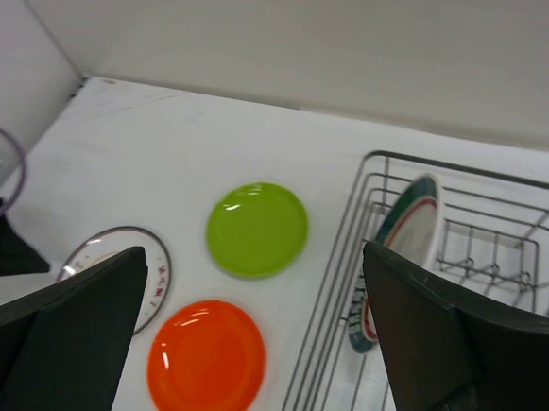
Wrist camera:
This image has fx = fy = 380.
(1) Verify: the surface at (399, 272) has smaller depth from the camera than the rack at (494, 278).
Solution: Yes
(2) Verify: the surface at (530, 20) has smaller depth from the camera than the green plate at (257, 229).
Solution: Yes
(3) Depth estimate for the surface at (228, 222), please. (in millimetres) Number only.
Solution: 562
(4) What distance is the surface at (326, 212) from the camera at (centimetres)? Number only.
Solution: 55.5
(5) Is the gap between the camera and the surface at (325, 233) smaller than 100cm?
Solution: Yes
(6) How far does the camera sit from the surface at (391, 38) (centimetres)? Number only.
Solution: 49.6
